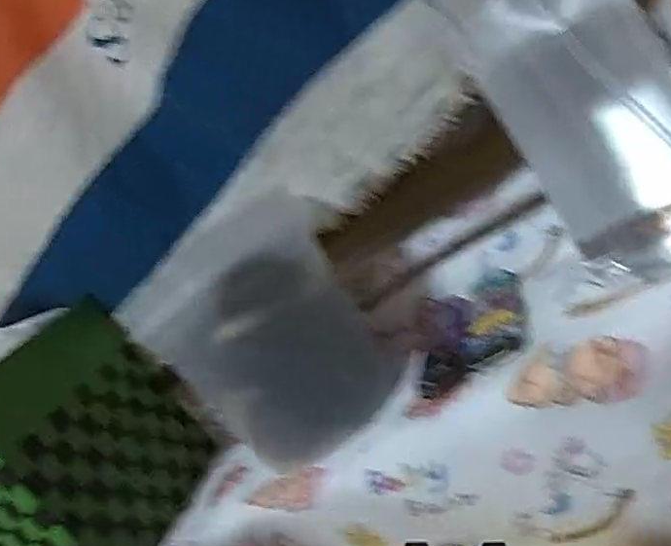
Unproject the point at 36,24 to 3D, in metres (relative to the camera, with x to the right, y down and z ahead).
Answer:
(-0.180, -0.154, 0.301)

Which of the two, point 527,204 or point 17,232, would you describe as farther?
point 17,232

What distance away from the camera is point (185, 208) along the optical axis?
1.083 feet

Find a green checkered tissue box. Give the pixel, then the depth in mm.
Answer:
(69,490), 265 mm

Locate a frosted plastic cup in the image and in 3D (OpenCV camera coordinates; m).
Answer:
[283,353], at (-0.021, 0.032, 0.241)

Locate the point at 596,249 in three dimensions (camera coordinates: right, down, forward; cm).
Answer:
(10.3, -1.2, 22.2)

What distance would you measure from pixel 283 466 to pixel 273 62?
18.0 cm

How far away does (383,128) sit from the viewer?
255mm

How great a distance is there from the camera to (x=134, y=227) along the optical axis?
0.333 m

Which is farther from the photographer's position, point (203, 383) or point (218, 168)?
point (218, 168)

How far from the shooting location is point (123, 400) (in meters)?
0.333

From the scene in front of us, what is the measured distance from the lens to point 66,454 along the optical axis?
278 millimetres

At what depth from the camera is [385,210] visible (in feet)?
1.172

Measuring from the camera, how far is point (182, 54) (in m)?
0.268

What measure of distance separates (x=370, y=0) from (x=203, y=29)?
0.074 m

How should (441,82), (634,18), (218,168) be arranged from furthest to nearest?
(218,168)
(441,82)
(634,18)

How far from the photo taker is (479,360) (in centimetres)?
22.0

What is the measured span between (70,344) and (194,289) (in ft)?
0.459

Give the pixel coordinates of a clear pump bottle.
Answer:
[575, 71]

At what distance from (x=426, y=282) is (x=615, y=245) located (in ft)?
0.362
